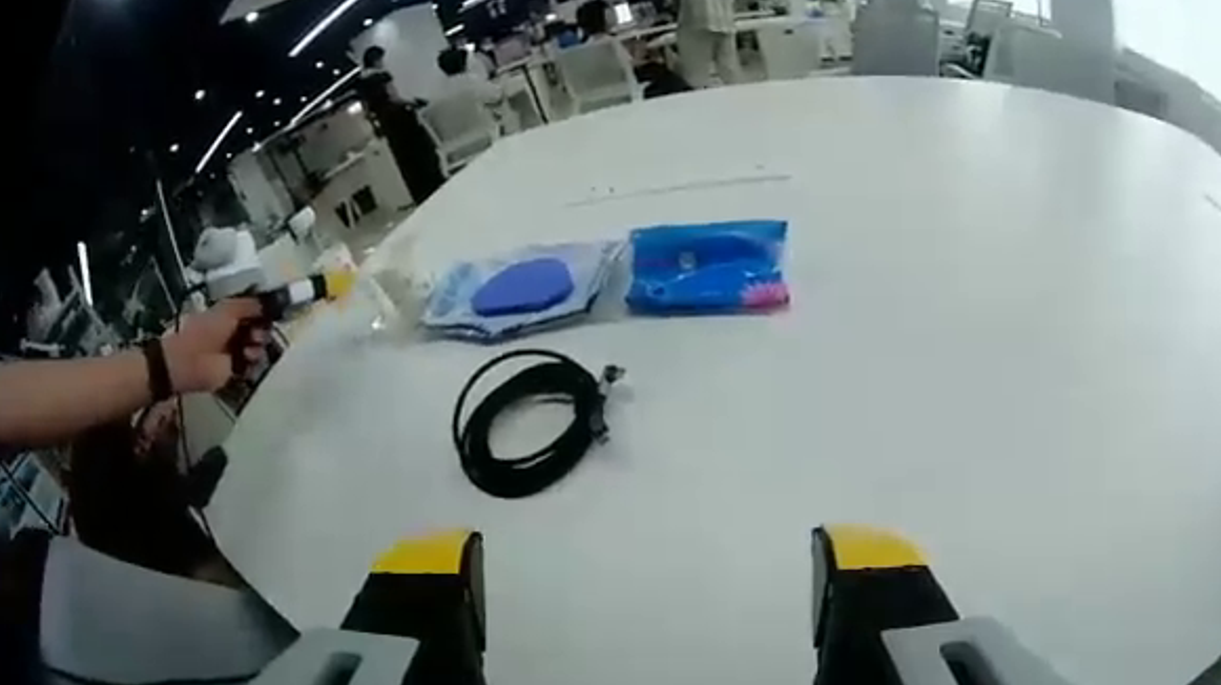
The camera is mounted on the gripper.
Measure the blue packet for me, longest side. A rough figure will do. approx. 122 mm
Which is more close to camera, the white table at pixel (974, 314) or the blue disc? the white table
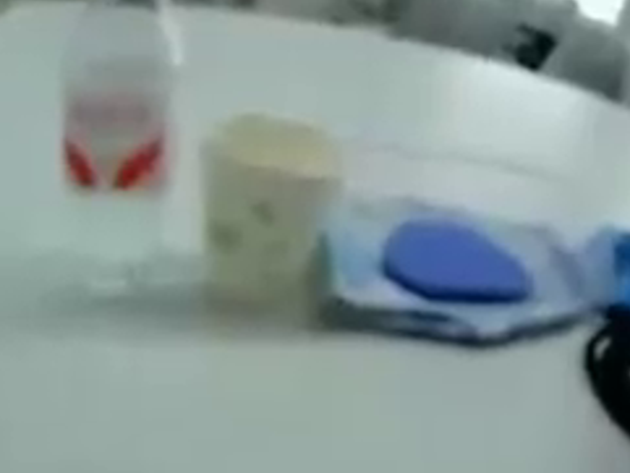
Measure the paper cup for me, longest side. A rough figure will do. approx. 97 mm
Which is more close to camera, the paper cup or the blue disc? the paper cup
